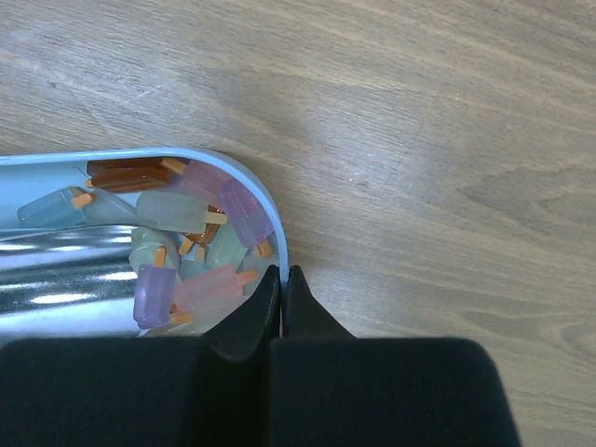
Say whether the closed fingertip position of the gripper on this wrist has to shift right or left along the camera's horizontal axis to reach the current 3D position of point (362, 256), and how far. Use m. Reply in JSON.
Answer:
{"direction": "right", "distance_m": 0.035}

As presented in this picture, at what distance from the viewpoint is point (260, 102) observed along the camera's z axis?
0.152m

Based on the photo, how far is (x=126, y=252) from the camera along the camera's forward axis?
0.507ft

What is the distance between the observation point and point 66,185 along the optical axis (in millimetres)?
149

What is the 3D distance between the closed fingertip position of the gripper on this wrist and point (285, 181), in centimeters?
4.1

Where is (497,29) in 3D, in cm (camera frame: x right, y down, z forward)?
(8.3, -8.3, 15.3)

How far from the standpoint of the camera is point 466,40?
0.501 ft

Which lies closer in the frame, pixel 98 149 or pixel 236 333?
pixel 236 333

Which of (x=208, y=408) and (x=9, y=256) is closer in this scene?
(x=208, y=408)

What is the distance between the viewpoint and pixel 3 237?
151 millimetres

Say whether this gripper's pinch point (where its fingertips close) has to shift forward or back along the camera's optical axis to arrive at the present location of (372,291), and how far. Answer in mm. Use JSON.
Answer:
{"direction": "forward", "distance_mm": 28}

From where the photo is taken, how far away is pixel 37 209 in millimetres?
150

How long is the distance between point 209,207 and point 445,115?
11.0 cm

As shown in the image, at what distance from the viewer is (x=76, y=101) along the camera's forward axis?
0.479 ft

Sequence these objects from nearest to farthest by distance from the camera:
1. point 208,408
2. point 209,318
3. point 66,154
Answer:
point 208,408
point 66,154
point 209,318

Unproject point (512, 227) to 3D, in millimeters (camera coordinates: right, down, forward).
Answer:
(102, 1, 175)

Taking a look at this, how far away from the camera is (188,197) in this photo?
15.4cm

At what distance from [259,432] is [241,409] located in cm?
1.6

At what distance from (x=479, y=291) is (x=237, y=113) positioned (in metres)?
0.144

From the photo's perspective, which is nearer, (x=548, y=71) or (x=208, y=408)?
(x=208, y=408)

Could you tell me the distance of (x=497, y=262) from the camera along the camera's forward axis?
179 millimetres

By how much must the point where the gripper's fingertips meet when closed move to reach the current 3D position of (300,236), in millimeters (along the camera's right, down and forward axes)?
(6, -15, 18)

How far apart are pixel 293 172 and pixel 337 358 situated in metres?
0.132

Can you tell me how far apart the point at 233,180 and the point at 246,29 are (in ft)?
0.198

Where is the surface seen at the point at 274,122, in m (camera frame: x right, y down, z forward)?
(-0.011, -0.044, 0.154)

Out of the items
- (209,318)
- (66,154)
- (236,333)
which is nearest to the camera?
(236,333)

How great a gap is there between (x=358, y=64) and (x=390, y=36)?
0.67 inches
